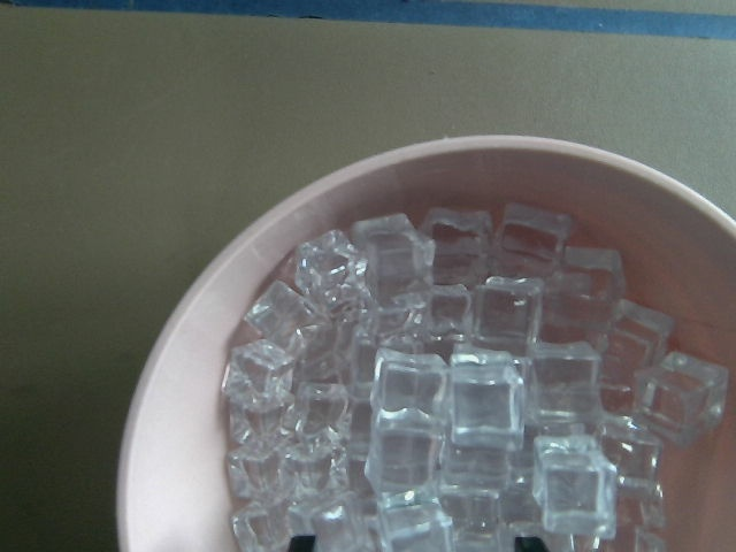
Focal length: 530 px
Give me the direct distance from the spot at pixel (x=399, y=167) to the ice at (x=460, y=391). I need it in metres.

0.082

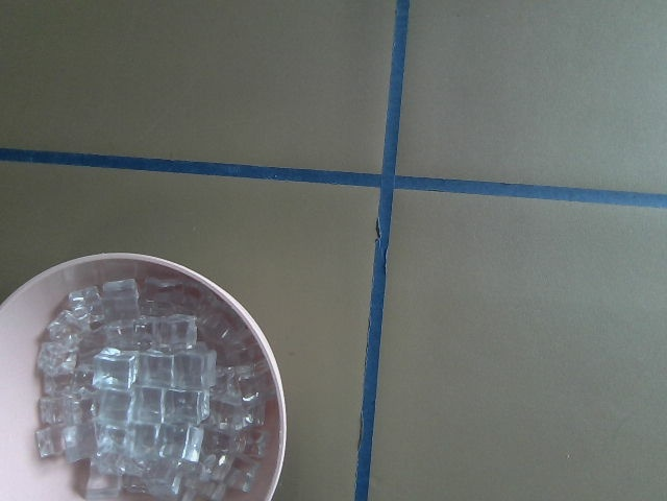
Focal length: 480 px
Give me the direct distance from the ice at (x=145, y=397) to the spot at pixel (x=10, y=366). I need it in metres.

0.092

